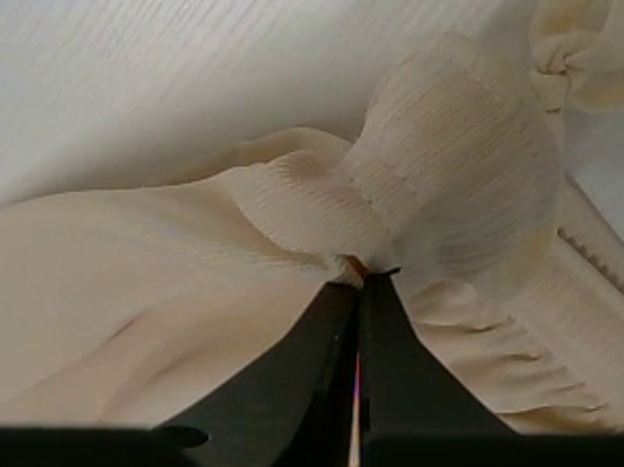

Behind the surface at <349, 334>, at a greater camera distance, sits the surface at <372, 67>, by one hundred thirty-five millimetres.
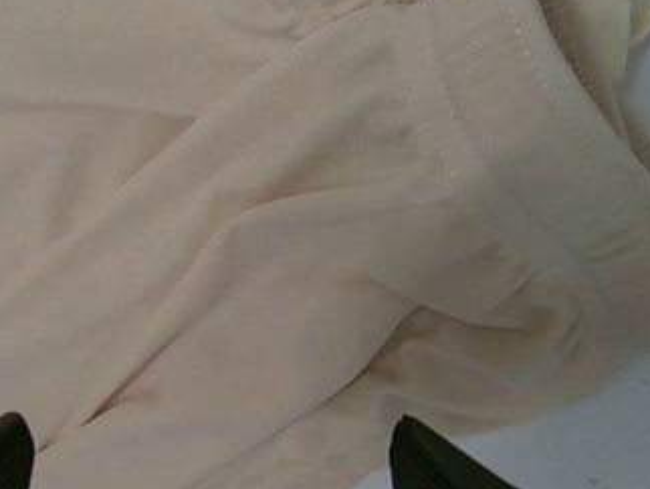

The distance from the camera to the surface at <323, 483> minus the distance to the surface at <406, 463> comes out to one hundred fifty-one millimetres.
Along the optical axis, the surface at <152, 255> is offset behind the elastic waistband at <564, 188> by seventy-four millimetres.
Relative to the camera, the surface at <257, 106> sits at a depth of two hundred forty-four millimetres.
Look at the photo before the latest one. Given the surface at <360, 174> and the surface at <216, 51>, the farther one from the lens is the surface at <216, 51>.
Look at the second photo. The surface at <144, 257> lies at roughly two hundred sixty-five millimetres from the camera.
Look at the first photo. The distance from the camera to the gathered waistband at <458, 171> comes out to one hundred fifty-eight millimetres.
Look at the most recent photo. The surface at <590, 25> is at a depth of two hundred twenty-eight millimetres.
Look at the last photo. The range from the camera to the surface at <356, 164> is two hundred thirty-three millimetres.
